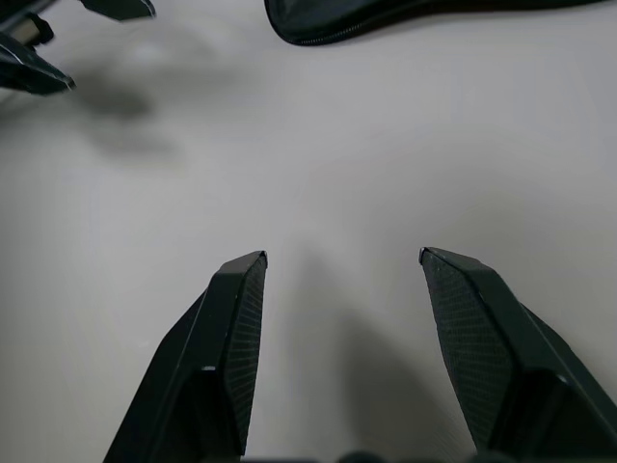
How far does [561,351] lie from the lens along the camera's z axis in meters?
0.06

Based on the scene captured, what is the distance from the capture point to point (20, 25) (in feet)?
0.69

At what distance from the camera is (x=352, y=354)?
123 millimetres

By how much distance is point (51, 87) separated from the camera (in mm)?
173

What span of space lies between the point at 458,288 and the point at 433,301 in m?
0.02

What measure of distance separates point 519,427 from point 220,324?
2.11 inches

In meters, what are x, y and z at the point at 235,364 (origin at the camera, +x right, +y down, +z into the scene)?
(-0.012, 0.023, 0.066)

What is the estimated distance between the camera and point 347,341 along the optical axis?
0.414ft

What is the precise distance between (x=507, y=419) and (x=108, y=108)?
10.80 inches

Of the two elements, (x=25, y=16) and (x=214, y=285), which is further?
(x=25, y=16)

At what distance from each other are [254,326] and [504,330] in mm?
48

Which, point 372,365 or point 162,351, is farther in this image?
point 372,365

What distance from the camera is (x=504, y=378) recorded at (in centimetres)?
6.2

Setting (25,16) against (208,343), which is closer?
(208,343)

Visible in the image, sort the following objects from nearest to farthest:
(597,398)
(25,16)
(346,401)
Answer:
(597,398) → (346,401) → (25,16)

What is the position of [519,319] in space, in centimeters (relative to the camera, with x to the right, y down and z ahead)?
(3.7, 1.5, 6.5)

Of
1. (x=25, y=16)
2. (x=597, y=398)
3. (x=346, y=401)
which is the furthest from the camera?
(x=25, y=16)

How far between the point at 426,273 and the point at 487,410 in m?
0.04

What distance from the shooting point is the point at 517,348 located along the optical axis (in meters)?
0.06

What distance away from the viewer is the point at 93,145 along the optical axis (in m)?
0.24

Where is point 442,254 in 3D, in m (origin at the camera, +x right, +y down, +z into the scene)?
(0.034, 0.006, 0.094)

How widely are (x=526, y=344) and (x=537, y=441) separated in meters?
0.02

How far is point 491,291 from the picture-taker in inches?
2.79
